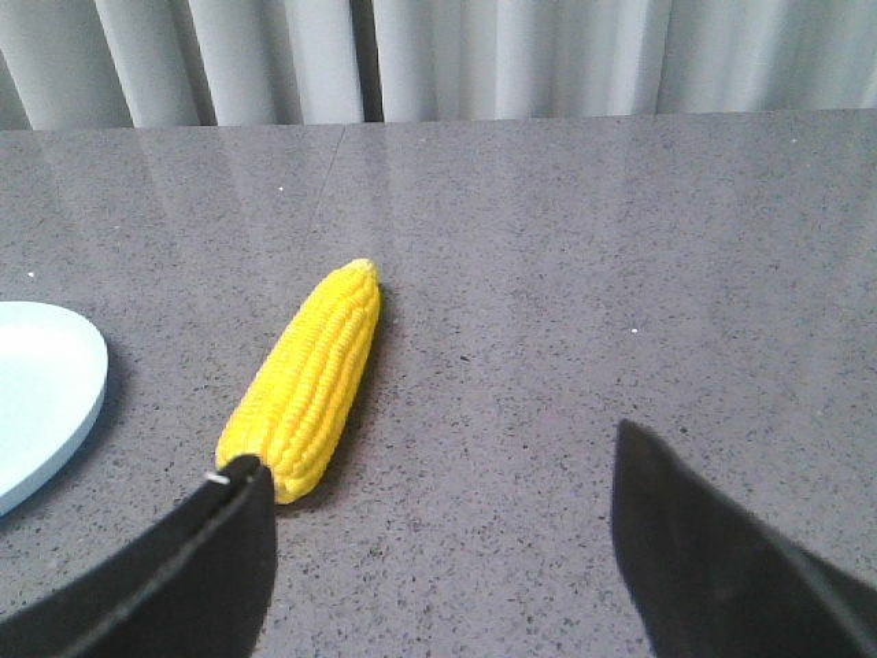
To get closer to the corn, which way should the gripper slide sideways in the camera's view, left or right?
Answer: left
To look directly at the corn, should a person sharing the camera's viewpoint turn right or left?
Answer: left
